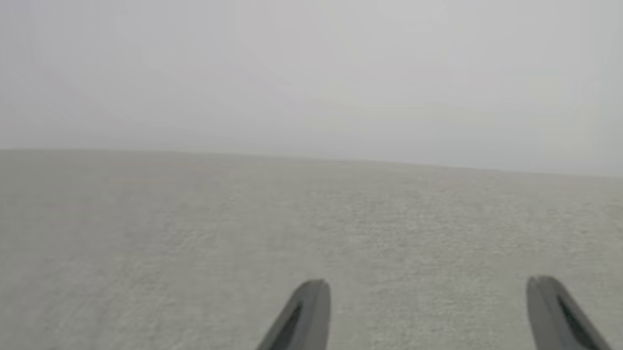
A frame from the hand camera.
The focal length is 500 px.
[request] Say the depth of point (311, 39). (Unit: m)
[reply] 0.532 m from the camera.
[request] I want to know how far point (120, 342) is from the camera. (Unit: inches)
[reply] Roughly 9.2 in from the viewpoint.
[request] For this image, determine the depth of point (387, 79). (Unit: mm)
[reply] Looks like 546 mm.
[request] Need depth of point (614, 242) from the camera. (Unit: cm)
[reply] Maybe 28.4 cm.
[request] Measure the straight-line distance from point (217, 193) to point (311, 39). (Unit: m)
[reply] Around 0.241 m.
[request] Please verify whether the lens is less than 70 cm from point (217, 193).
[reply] yes
